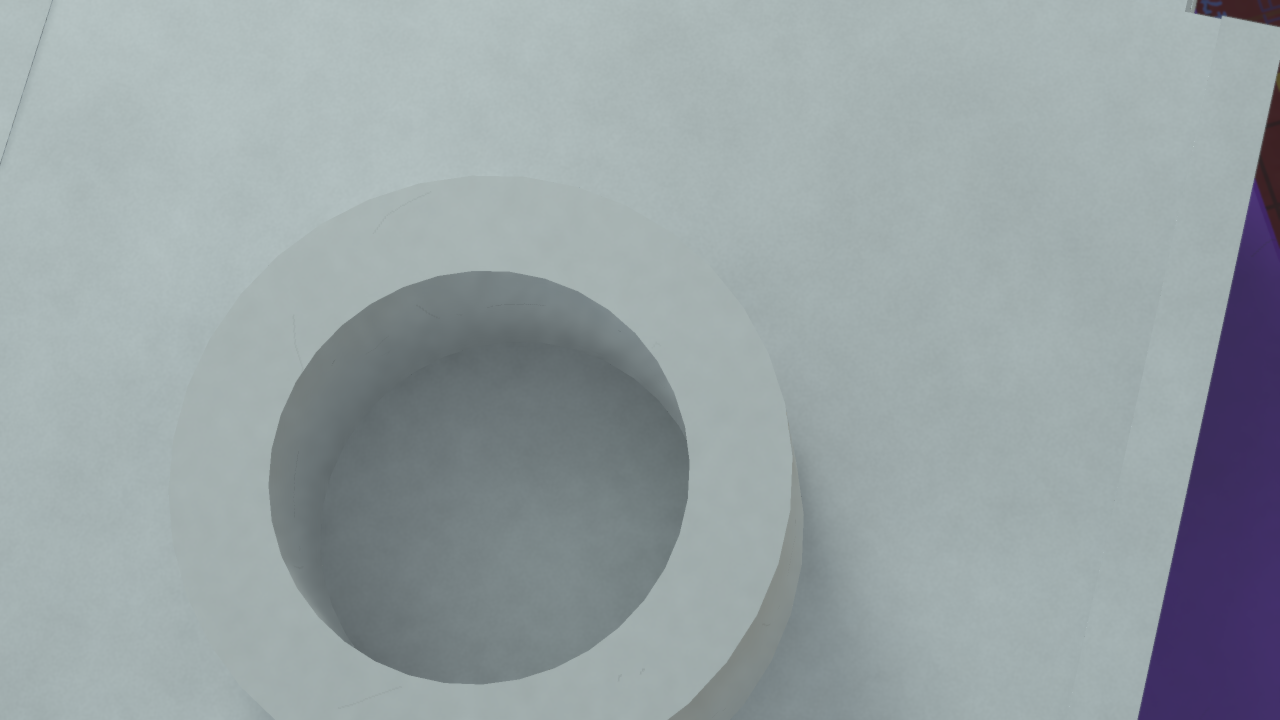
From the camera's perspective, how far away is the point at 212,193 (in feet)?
2.035

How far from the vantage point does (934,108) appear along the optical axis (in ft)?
2.004

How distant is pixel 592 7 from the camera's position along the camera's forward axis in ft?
2.045

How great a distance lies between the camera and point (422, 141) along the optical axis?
0.619m

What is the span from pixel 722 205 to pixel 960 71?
5.5 centimetres

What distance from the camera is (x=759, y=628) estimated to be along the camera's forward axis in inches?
21.63

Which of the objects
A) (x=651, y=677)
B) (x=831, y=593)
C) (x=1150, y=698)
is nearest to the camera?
(x=651, y=677)

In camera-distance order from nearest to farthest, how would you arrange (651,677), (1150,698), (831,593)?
(651,677), (831,593), (1150,698)

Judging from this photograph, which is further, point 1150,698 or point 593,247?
point 1150,698

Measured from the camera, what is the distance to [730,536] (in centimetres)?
54.3

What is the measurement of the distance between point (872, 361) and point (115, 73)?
16.6cm

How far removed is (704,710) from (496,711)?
40mm

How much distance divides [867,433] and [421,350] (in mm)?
88

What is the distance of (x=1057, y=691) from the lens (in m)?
0.578

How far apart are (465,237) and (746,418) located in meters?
0.062

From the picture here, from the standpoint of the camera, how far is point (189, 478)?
555 millimetres

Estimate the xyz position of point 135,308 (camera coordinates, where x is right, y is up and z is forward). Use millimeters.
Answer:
(-101, 10, 615)

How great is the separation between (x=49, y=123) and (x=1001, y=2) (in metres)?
0.195

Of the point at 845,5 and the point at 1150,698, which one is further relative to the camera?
the point at 1150,698

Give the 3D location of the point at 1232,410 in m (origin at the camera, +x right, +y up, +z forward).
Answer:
(0.200, -0.017, 1.039)

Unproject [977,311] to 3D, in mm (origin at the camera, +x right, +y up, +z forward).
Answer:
(66, 9, 599)

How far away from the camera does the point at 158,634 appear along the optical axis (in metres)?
0.597

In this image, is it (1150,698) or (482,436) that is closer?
(482,436)
